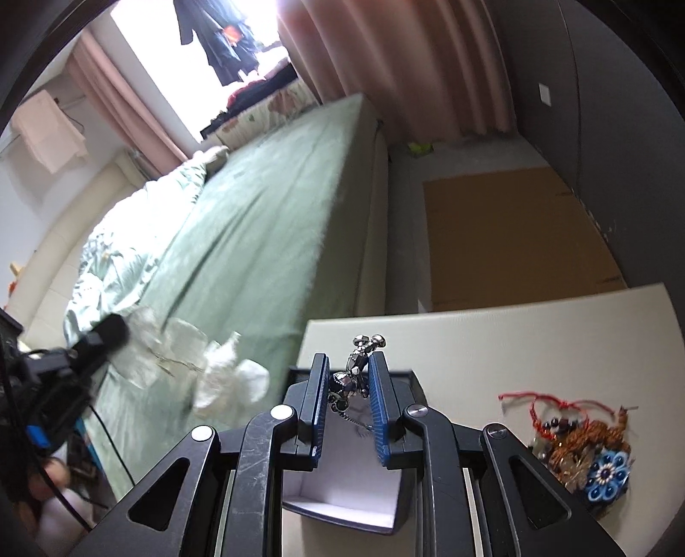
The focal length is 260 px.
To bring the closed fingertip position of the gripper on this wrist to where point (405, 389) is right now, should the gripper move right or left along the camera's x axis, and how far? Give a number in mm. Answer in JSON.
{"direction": "right", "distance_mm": 20}

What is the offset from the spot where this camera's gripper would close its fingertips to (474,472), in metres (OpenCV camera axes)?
(0.037, 0.016, -0.071)

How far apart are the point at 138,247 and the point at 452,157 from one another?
4.928 feet

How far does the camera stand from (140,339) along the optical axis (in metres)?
0.12

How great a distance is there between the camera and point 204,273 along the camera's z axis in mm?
524

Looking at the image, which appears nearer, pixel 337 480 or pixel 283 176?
pixel 337 480

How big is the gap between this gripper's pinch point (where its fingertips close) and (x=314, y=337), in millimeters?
170

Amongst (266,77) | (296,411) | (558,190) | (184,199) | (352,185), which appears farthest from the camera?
(266,77)

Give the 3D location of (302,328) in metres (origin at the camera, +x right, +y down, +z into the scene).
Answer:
(-0.056, 0.043, 0.332)

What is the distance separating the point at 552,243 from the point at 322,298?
0.80 metres

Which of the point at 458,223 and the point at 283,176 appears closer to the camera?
the point at 283,176

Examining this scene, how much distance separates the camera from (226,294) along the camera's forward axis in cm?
42.9

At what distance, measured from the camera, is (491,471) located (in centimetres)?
5.0

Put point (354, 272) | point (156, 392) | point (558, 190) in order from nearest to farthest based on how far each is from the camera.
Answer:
point (156, 392) → point (354, 272) → point (558, 190)

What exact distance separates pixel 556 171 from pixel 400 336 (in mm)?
1225

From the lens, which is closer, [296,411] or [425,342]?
[296,411]

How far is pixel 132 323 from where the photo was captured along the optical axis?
0.12 metres

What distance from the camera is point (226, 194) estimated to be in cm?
85.1

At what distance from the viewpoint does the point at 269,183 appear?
68.5 cm

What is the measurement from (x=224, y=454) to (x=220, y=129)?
6.471 ft

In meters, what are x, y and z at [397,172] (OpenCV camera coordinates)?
(0.271, -0.648, 1.279)

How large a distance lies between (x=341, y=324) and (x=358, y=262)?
28.7 cm

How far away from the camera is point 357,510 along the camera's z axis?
6.47 inches

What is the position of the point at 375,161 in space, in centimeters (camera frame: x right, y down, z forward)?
(11.0, -50.0, 90.3)

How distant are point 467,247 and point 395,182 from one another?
595 mm

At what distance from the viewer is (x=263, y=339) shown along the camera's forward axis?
32.5 centimetres

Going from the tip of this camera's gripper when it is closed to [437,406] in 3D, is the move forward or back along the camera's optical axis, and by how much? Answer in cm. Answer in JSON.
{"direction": "forward", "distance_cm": 6.9}
